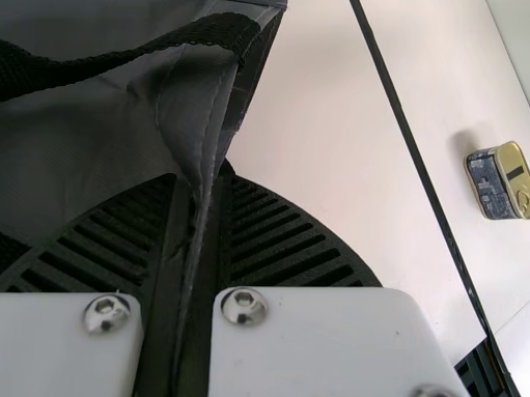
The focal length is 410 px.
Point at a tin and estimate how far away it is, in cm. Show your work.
Position in the image: (504, 188)
Edges: (489, 148), (516, 217)
Size in pixels = √((516 − 489)² + (217 − 148)²) = 74 px
Real size ≈ 9.2 cm
Depth = focal length × real size ÷ size in pixels = 410 × 9.2 ÷ 74 = 51.0 cm
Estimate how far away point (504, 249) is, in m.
0.54
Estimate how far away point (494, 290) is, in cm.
51.7
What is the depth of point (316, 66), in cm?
45.9
